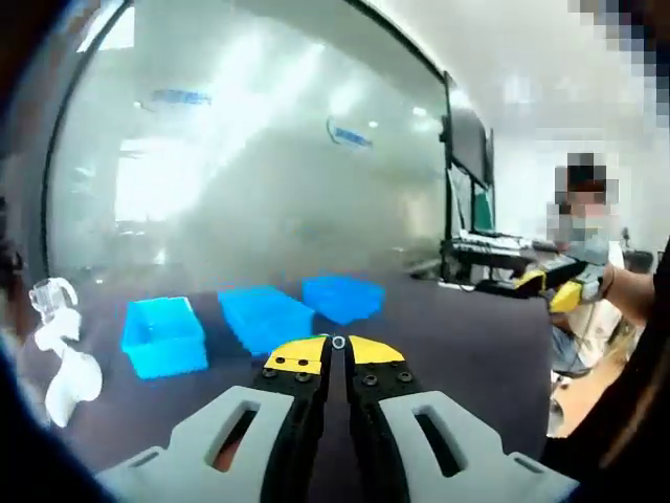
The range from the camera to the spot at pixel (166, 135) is 39.2 centimetres.
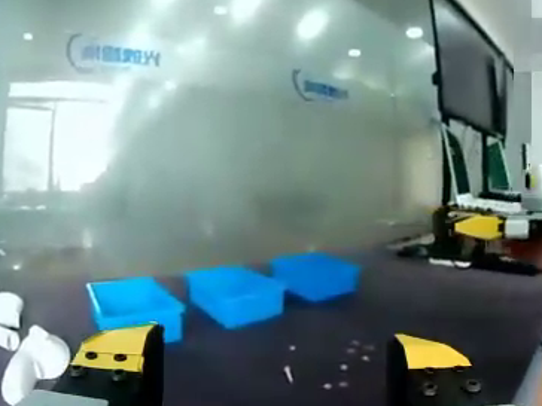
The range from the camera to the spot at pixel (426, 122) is 133.3 centimetres.
